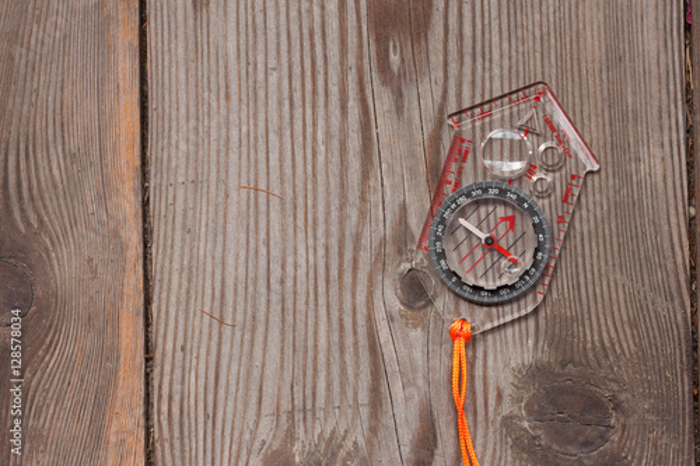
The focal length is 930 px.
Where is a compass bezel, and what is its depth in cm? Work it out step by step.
Location: (515, 203)
Edges: (490, 182), (492, 304)
Apparent span = √((492 − 490)² + (304 − 182)²) = 122 px
Real span ≈ 5.2 cm
Depth = focal length × real span ÷ apparent span = 930 × 5.2 ÷ 122 = 39.6 cm
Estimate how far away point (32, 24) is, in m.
0.406
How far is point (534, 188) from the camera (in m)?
0.396
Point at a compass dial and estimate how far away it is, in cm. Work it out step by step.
Location: (490, 242)
Edges: (487, 182), (492, 304)
Apparent span = √((492 − 487)² + (304 − 182)²) = 122 px
Real span ≈ 5.2 cm
Depth = focal length × real span ÷ apparent span = 930 × 5.2 ÷ 122 = 39.6 cm
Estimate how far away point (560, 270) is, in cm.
39.6
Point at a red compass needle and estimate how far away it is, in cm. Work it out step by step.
Location: (490, 238)
Edges: (459, 223), (517, 259)
Apparent span = √((517 − 459)² + (259 − 223)²) = 68 px
Real span ≈ 2.9 cm
Depth = focal length × real span ÷ apparent span = 930 × 2.9 ÷ 68 = 39.7 cm
